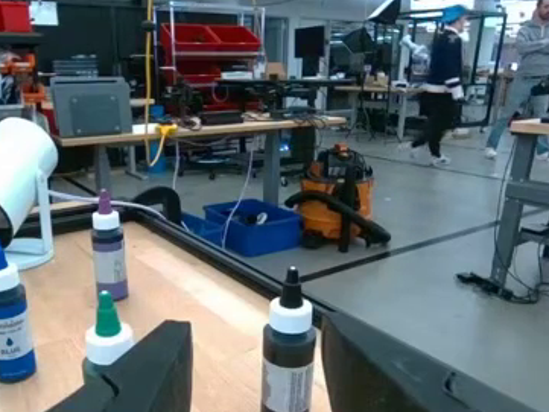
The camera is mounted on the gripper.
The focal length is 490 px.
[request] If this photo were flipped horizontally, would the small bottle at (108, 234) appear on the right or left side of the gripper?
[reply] Right.
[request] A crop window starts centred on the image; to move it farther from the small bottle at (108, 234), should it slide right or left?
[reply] Right.
